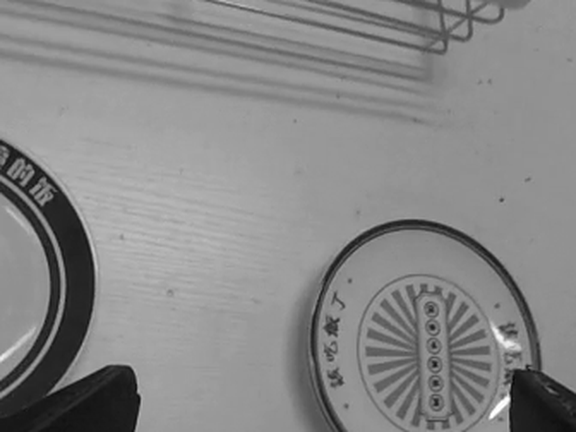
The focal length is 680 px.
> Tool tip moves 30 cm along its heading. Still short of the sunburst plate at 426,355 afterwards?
nope
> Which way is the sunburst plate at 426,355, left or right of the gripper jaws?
right
